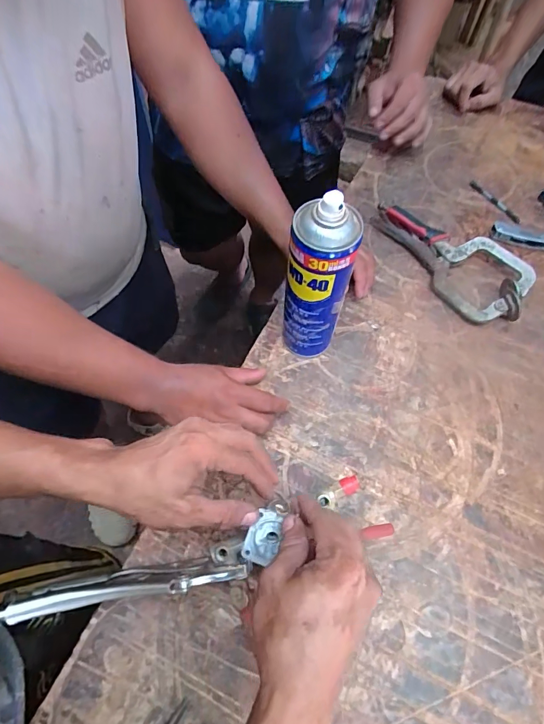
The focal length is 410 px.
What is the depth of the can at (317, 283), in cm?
43.5
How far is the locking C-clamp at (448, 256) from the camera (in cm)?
58.2
